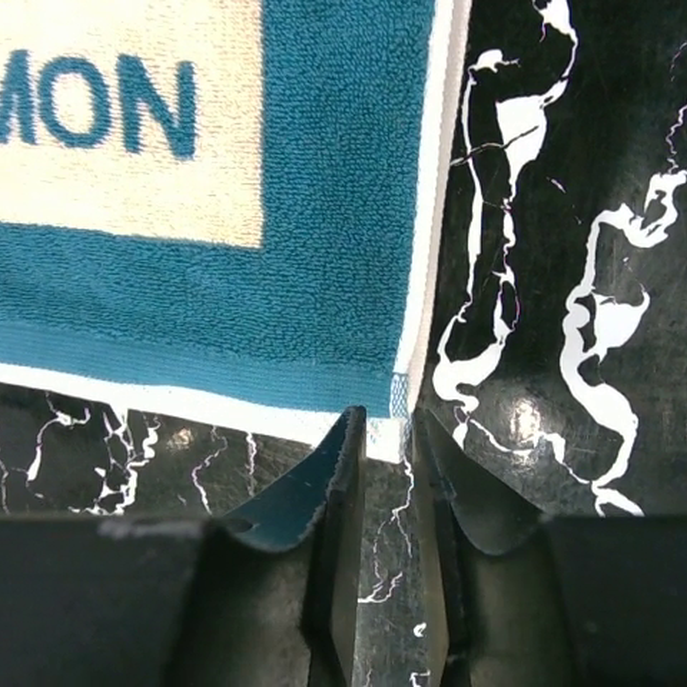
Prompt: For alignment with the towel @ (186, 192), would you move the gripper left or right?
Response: left

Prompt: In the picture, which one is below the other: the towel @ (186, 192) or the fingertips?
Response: The fingertips.

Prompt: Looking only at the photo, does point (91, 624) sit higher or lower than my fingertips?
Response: Lower.

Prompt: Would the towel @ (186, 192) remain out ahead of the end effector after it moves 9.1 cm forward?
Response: Nope.

